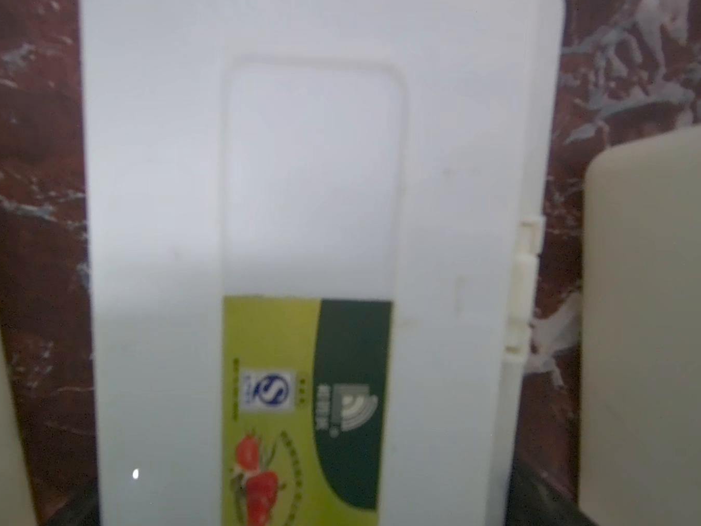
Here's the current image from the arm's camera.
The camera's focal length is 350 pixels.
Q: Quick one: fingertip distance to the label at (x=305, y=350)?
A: 53 millimeters.
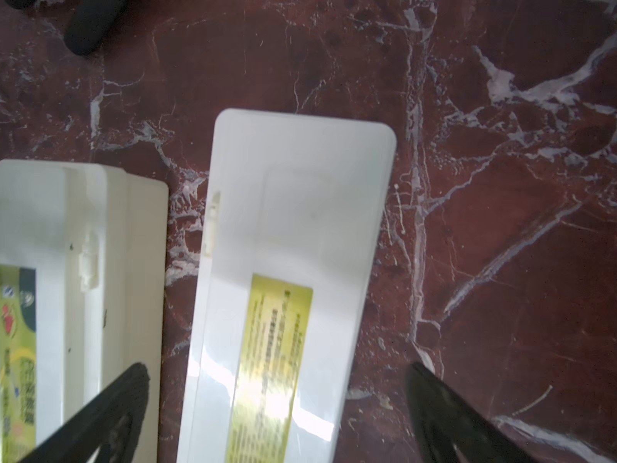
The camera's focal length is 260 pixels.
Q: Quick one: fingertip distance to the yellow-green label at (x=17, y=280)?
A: 182 millimeters.
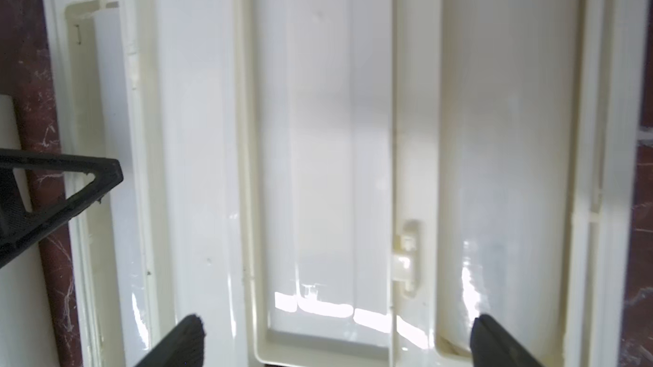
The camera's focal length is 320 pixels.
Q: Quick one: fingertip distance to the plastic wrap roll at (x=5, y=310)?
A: 430 millimeters.
